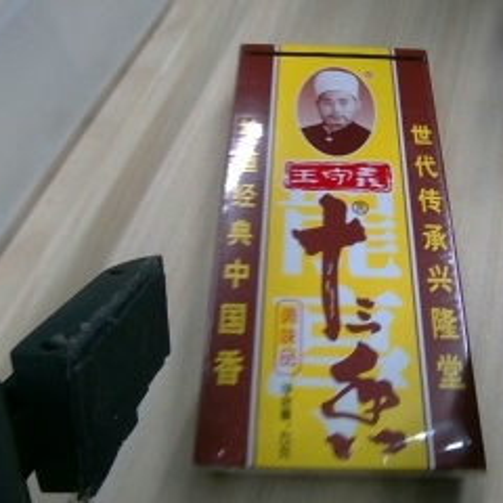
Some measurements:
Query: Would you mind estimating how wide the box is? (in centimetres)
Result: 5.6 cm
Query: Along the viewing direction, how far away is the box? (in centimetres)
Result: 9.5 cm
